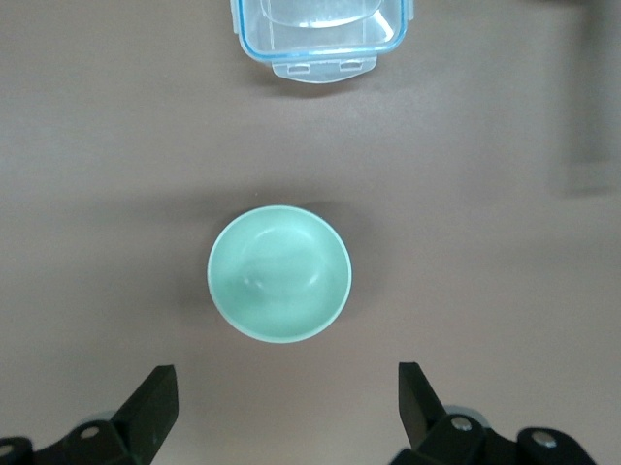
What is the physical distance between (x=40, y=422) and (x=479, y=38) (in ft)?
2.066

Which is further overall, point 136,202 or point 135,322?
point 135,322

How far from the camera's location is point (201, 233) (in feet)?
1.271

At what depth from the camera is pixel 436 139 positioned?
0.364 m

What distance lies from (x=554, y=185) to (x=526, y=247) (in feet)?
0.221

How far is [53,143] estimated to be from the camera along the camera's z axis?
367 millimetres

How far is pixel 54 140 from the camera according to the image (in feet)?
1.203

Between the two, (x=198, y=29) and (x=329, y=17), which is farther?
(x=198, y=29)

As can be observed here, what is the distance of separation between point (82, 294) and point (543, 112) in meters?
0.507

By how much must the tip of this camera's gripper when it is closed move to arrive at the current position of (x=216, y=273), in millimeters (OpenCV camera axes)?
(-83, -21, 205)

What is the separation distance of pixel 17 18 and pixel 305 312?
1.261 ft

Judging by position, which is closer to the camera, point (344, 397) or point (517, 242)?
point (517, 242)

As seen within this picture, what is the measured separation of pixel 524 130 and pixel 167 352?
1.438ft

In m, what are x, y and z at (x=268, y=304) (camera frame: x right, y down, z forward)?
(-0.046, 0.074, 0.391)

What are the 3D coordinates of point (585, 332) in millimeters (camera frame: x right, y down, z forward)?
(297, 108, 404)

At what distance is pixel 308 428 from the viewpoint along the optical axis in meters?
0.435

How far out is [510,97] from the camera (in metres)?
0.355

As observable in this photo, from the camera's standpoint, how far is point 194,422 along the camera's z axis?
17.13 inches

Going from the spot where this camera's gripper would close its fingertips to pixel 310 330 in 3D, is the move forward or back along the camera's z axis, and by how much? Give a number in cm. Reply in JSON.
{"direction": "forward", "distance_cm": 19.8}

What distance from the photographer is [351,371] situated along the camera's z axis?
419mm

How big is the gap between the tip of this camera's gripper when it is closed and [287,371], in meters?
0.274

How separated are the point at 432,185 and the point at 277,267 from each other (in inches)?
6.95

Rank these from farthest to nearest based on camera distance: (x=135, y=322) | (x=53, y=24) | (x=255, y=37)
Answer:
(x=135, y=322)
(x=53, y=24)
(x=255, y=37)

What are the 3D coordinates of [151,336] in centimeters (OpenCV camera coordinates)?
(-17.8, 11.4, 41.2)

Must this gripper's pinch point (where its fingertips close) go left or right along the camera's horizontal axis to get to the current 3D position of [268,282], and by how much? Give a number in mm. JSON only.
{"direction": "left", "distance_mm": 36}

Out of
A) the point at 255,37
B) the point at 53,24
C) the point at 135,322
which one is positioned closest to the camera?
the point at 255,37

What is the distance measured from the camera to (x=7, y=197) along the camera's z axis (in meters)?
0.380
